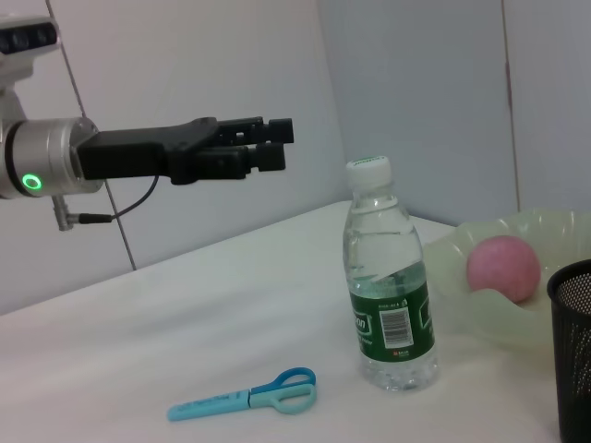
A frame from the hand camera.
Q1. Looking at the bottle near (382, 251), how wide is it, in cm? Answer in JSON.
A1. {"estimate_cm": 5.7}

Q2. the depth at the pen holder near (569, 285), in cm? Answer in JSON.
A2. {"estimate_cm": 34.7}

Q3. Compute the real length of the bottle near (382, 251). Answer in cm. Answer in JSON.
A3. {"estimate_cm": 18.0}

